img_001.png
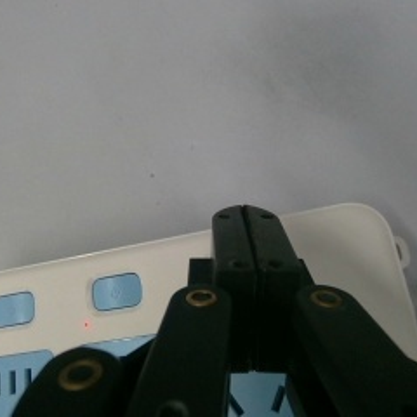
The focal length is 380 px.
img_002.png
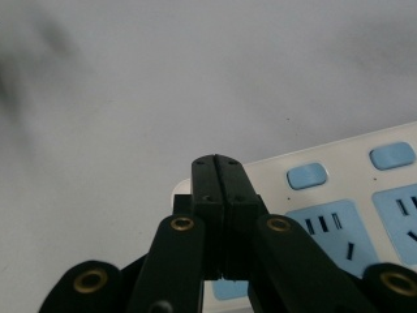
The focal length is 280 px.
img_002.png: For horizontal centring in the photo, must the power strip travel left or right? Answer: Left
